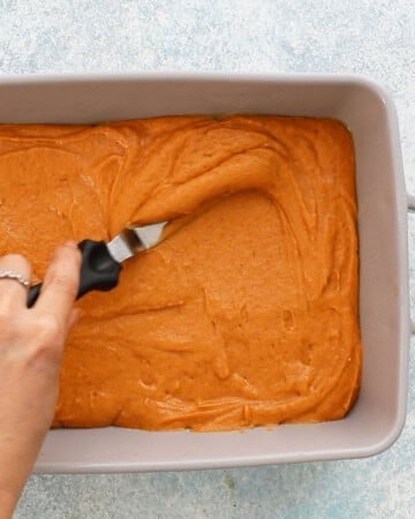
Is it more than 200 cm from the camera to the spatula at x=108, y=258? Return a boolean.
false
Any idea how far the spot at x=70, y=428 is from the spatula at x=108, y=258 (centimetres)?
around 11.0 cm
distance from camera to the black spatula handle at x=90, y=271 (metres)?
around 0.713 m
